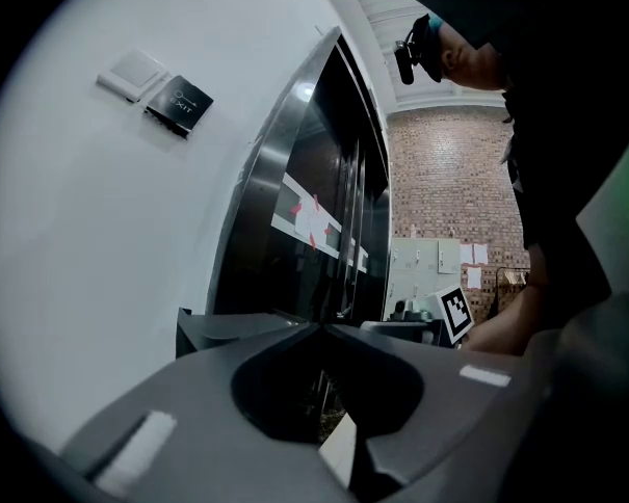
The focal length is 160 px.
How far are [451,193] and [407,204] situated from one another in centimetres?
78.0

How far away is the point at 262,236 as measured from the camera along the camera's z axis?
10.61 inches

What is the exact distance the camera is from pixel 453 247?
5.767 feet

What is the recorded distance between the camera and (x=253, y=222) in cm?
25.1

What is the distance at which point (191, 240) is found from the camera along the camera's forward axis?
19.2cm

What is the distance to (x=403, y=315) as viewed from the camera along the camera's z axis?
194 mm

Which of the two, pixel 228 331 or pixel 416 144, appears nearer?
pixel 228 331

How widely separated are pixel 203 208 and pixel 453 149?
375.9 cm

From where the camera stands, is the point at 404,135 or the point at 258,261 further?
the point at 404,135

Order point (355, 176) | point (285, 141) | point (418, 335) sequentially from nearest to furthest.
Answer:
point (418, 335) < point (285, 141) < point (355, 176)

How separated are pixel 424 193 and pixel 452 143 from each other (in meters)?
1.387

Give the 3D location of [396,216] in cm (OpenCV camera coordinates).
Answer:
(131.4, -56.0, 230.0)

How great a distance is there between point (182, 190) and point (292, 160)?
59.7 centimetres

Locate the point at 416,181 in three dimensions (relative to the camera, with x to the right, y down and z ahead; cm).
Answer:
(173.3, -120.4, 225.1)

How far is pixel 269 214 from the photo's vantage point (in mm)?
283

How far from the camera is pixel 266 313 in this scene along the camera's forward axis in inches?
10.62

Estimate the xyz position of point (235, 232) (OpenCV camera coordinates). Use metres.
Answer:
(-0.120, -0.029, 0.224)

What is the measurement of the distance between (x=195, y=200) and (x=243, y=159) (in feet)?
0.372

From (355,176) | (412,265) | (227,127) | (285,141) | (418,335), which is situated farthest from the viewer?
(412,265)

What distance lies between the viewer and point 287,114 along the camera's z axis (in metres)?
0.291

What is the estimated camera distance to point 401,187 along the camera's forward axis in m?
2.355

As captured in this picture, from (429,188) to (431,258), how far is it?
1189mm

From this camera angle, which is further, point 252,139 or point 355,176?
point 355,176
